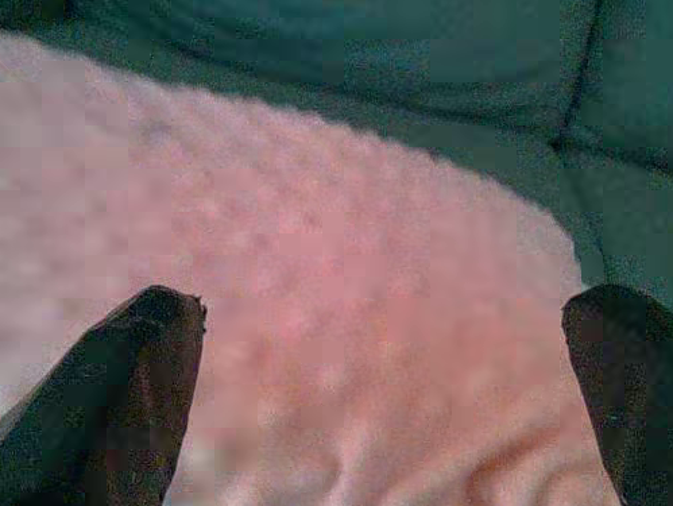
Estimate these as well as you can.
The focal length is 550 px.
(1) What's the camera's distance to the spot at pixel x=43, y=386? [m]
Solution: That's 0.070 m.
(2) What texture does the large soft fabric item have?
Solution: It is covered in small raised bumps.
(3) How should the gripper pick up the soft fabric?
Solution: Pinch a fold gently and lift
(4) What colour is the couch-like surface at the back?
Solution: Dark green or teal
